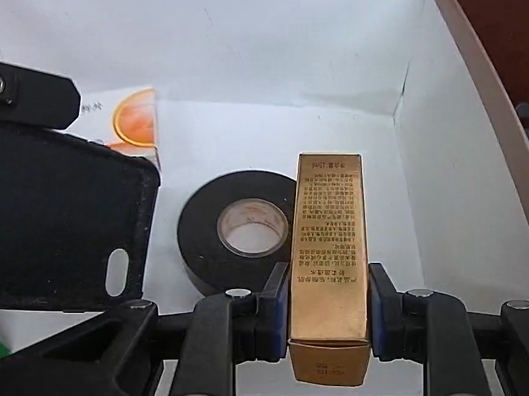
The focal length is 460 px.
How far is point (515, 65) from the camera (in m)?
0.303
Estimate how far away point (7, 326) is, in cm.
18.4
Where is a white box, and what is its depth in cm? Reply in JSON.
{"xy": [478, 62], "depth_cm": 18.6}
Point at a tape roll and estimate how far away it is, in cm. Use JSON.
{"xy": [236, 230], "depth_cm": 22.5}
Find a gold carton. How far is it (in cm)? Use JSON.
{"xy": [329, 251], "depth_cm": 12.5}
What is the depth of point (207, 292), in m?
0.215
